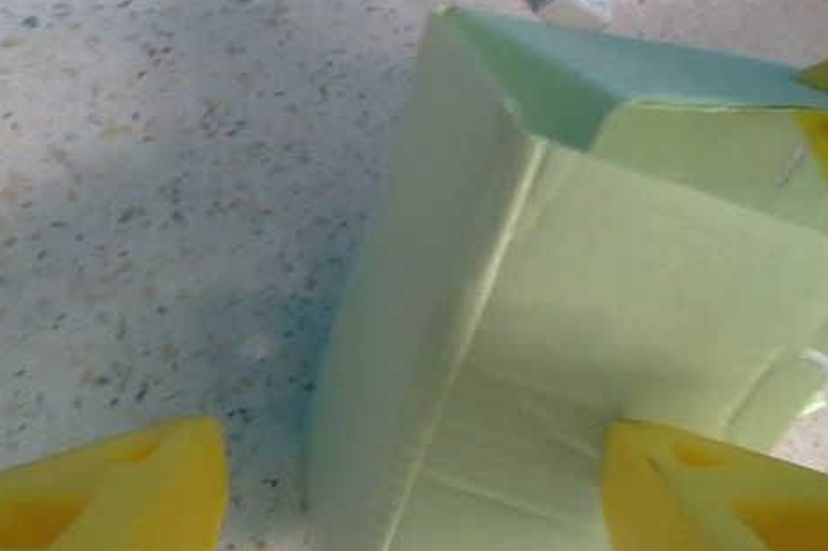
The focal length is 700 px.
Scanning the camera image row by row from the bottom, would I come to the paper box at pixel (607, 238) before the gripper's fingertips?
no
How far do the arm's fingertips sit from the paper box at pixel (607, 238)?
roughly 1.5 inches
